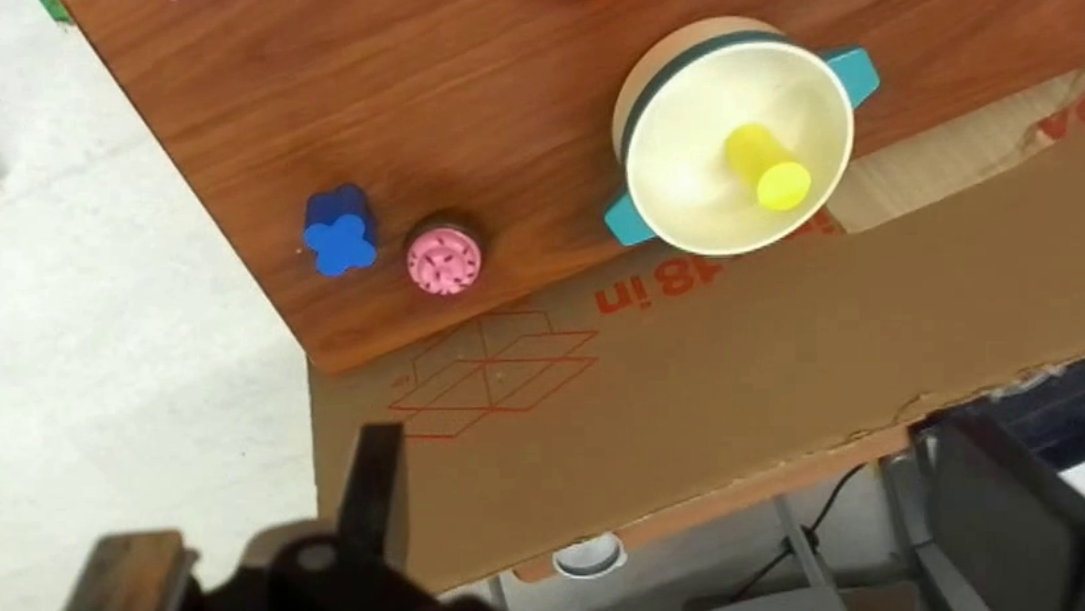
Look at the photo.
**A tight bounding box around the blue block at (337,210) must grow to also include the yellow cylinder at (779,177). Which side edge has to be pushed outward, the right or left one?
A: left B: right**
B

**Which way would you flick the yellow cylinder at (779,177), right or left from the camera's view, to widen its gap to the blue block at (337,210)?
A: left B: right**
B

